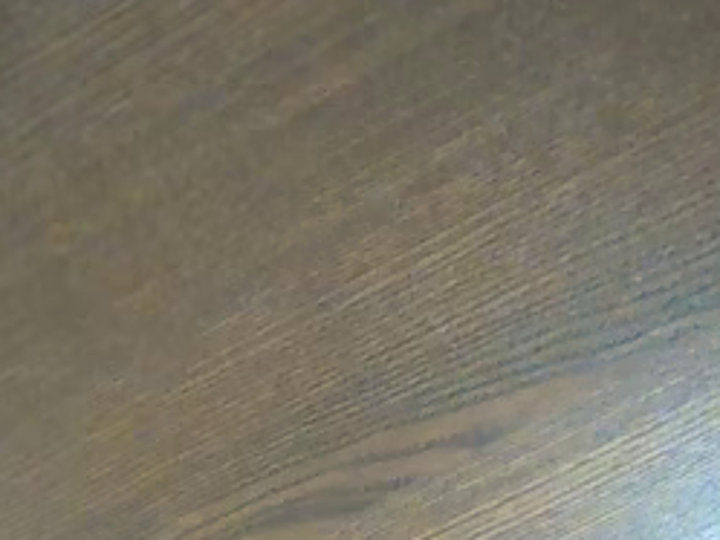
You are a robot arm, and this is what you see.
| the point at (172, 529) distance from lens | 33.0 centimetres |
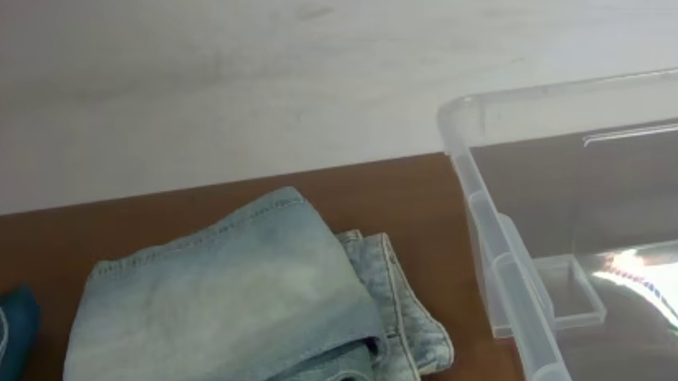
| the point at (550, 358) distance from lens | 14.4 centimetres |
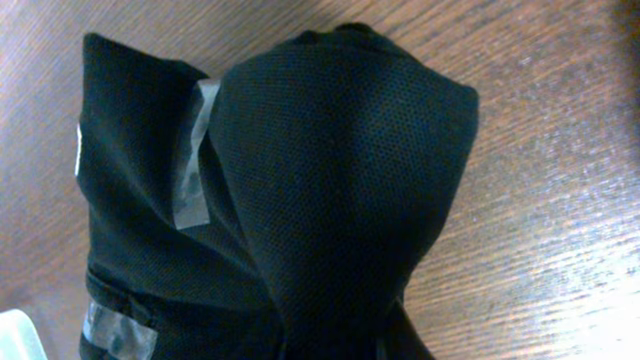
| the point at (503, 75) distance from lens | 9.8 centimetres |
